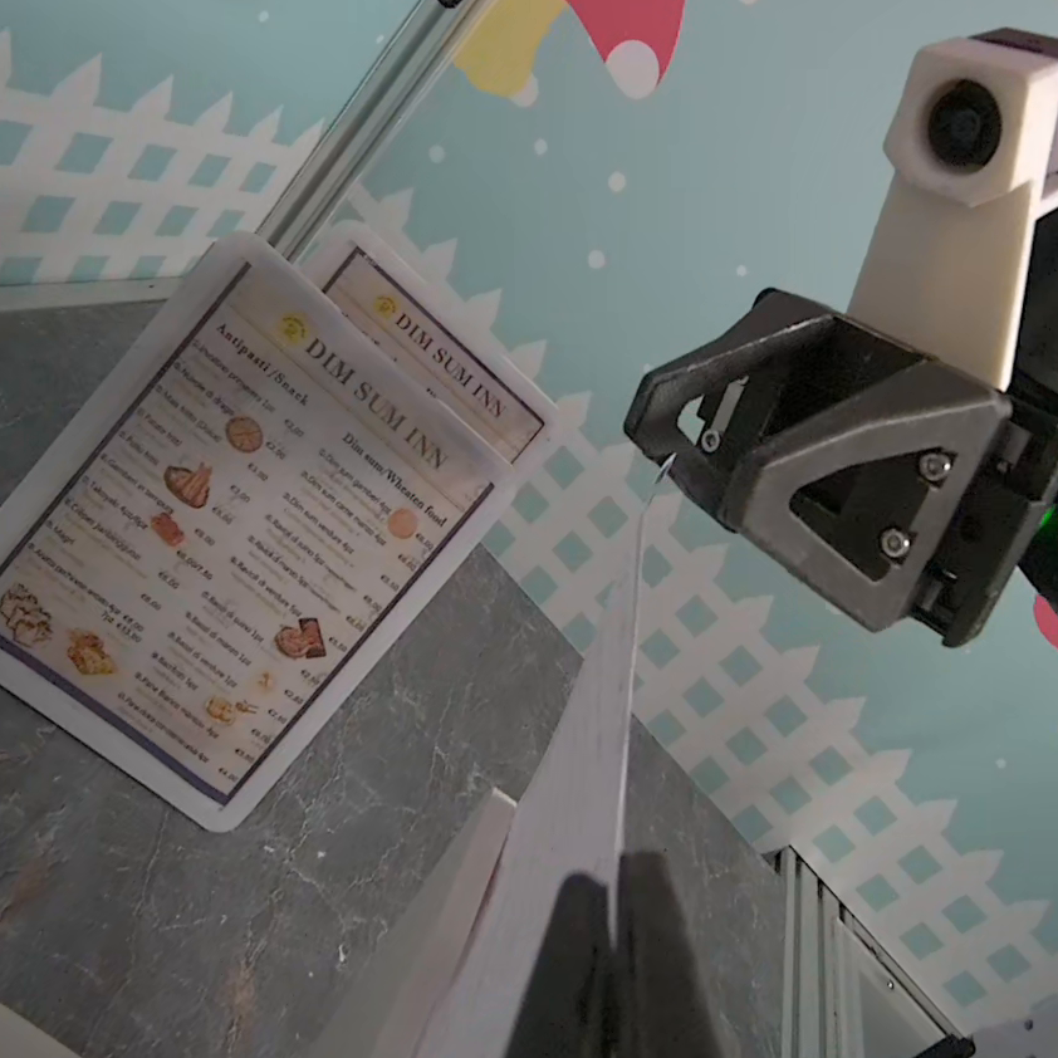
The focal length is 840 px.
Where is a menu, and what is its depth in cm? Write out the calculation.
Position in the image: (207, 581)
Endpoints: (68, 724), (380, 351)
Size in pixels = sqrt((380 - 68)**2 + (724 - 351)**2) = 486 px
Real size ~ 21.8 cm
Depth = focal length * real size / size in pixels = 840 * 21.8 / 486 = 37.7 cm
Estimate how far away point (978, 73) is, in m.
0.20
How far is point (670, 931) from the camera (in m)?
0.08
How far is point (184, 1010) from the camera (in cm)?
35.2
